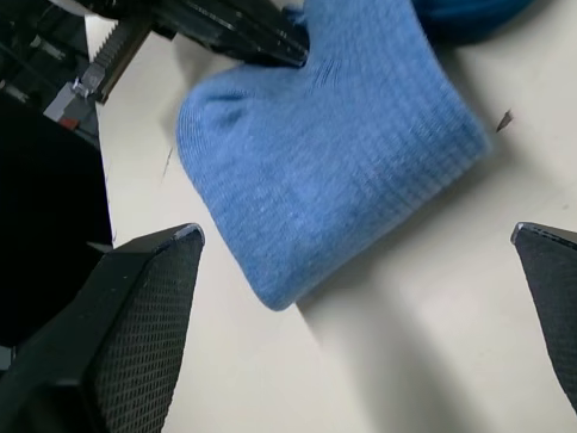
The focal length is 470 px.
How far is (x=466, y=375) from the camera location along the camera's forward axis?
12.2 cm

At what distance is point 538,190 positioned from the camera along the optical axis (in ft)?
0.41

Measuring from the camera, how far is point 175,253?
89 mm

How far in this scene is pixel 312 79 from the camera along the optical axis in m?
0.16

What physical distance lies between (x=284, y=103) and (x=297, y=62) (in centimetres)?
1.9

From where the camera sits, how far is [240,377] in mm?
163

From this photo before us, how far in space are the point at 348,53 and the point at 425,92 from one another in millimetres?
38

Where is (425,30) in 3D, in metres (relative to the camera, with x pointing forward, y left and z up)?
(0.153, -0.046, 0.063)

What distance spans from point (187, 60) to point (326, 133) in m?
0.14

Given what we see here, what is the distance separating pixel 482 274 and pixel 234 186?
0.08 metres

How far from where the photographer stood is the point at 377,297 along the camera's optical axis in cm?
14.3

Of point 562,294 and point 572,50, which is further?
point 572,50

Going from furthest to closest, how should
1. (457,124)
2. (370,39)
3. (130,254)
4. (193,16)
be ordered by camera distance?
(193,16) → (370,39) → (457,124) → (130,254)

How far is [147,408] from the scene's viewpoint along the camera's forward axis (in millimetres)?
75

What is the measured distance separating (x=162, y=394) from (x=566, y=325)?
72 mm

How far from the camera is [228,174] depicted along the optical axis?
0.536 ft

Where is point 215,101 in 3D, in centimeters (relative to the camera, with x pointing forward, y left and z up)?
(17.7, 2.8, 4.3)

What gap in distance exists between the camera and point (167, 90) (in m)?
0.26

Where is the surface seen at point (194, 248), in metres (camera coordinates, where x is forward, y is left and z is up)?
(0.102, 0.020, -0.007)

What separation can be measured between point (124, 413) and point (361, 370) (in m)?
0.09

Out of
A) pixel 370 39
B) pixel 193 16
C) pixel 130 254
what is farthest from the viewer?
pixel 193 16

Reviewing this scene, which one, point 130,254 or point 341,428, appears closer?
point 130,254

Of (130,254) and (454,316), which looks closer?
(130,254)
